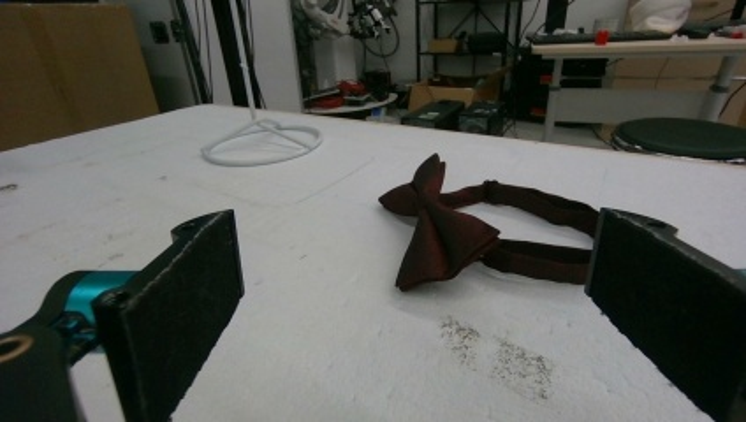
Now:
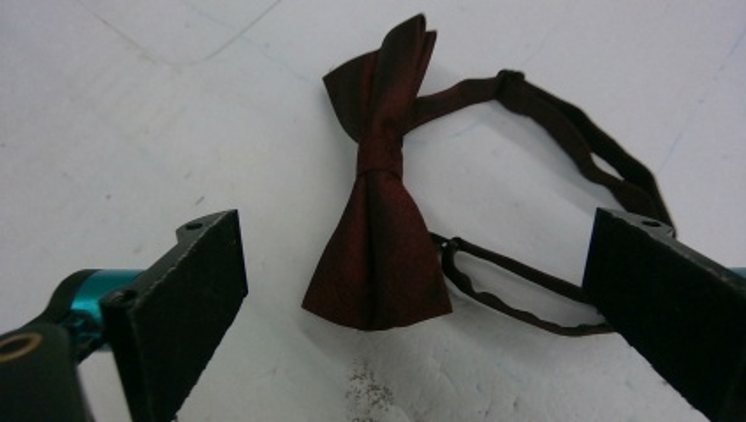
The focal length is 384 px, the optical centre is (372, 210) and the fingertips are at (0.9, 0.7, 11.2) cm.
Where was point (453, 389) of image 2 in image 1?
[519, 323]
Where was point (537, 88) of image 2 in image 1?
[507, 185]
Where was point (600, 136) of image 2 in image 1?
[553, 197]
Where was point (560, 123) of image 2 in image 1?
[528, 199]
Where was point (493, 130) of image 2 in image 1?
[489, 213]
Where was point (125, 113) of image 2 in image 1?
[242, 226]
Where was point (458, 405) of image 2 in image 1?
[527, 330]
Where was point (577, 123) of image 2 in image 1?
[538, 194]
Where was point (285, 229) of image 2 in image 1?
[369, 262]
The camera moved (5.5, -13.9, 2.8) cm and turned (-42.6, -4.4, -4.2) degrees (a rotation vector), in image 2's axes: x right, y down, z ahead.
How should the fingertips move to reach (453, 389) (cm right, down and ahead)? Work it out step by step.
In image 1: (519, 323)
Lens distortion: small
With the camera's turn undone = (519, 323) rotated by (42.6, 4.4, 4.2) degrees = (567, 34)
Shift in y = 34 - 389 = -355 px
Pixels from centre = 34 - 210 = -176 px
Depth = (focal length * move down - pixels from centre * move ahead) / shift = (384 * (-13.9) - (-176) * 2.8) / (-355) = (-5337.6 - (-492.8)) / (-355) = -4844.8 / (-355) = 13.6 cm
Right of the camera = (x - centre x) * depth / focal length = (453 - 372) * 13.6 / 384 = 2.9 cm
Down from the camera = (y - centre y) * depth / focal length = (389 - 210) * 13.6 / 384 = 6.3 cm
From the fingertips = (right, down, depth) - fingertips = (2.9, 6.3, 13.6) - (0.9, 0.7, 11.2) = (2.0, 5.6, 2.4) cm
Between the fingers? no
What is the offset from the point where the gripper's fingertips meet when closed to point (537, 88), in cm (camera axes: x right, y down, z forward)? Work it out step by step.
In image 1: (507, 185)
Lens distortion: small
With the camera's turn undone = (507, 185) rotated by (42.6, 4.4, 4.2) degrees = (627, -182)
Shift in y = -182 - 88 = -270 px
Pixels from centre = -182 - 210 = -392 px
Depth = (focal length * move down - pixels from centre * move ahead) / shift = (384 * (-13.9) - (-392) * 2.8) / (-270) = (-5337.6 - (-1097.6)) / (-270) = -4240 / (-270) = 15.7 cm
Right of the camera = (x - centre x) * depth / focal length = (537 - 372) * 15.7 / 384 = 6.7 cm
Down from the camera = (y - centre y) * depth / focal length = (88 - 210) * 15.7 / 384 = -5.0 cm
From the fingertips = (right, down, depth) - fingertips = (6.7, -5.0, 15.7) - (0.9, 0.7, 11.2) = (5.8, -5.7, 4.5) cm
Between the fingers? no
